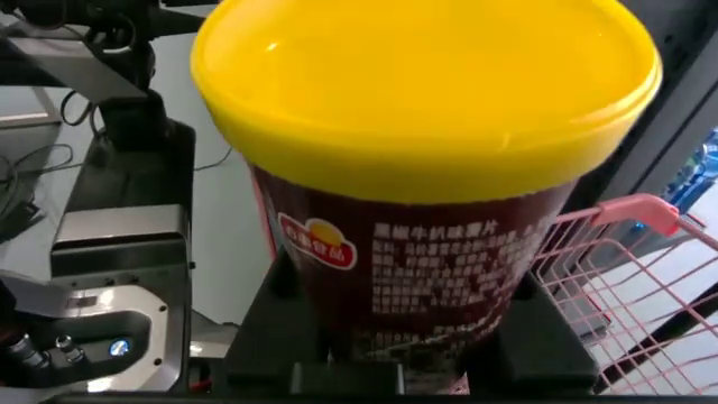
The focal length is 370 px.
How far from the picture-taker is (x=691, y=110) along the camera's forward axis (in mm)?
337

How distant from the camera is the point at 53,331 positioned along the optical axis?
0.34 metres

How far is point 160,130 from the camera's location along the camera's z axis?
51.3 centimetres

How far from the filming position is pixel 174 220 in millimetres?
437

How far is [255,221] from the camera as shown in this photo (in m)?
1.15

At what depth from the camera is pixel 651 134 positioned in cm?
34.4

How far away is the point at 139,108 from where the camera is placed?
1.582ft
